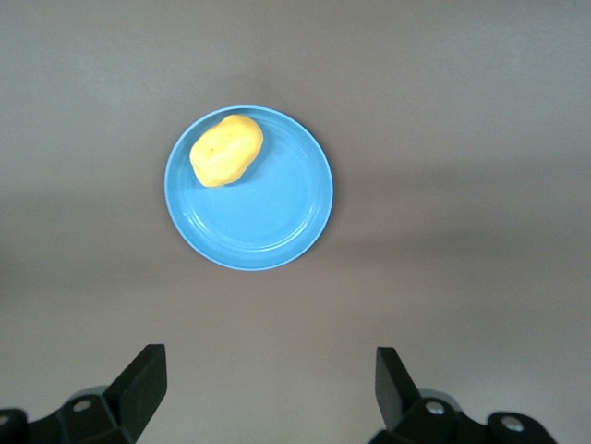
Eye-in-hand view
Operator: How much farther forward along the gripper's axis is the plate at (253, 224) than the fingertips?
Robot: 29.2 centimetres
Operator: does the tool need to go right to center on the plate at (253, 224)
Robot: Nope
